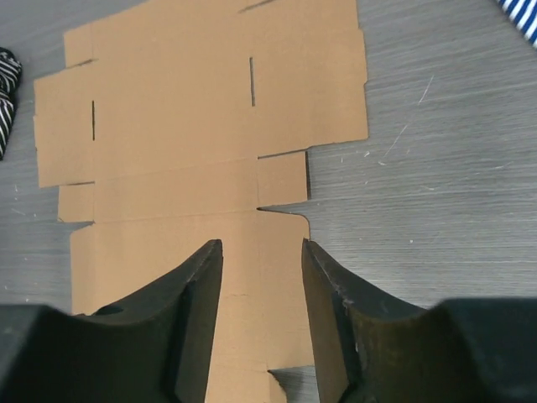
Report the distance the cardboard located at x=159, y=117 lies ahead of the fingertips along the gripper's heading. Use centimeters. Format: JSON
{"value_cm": 29}

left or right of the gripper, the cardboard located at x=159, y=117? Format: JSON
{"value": "left"}

